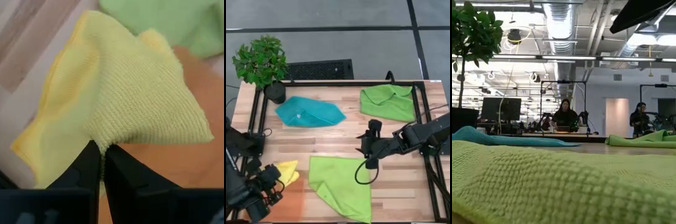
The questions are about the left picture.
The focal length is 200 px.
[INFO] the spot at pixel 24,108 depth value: 275 millimeters
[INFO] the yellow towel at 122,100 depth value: 106 millimeters
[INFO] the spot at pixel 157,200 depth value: 45 millimeters
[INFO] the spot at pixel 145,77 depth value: 113 millimeters
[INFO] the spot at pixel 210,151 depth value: 271 millimeters
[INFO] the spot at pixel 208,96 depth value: 273 millimeters
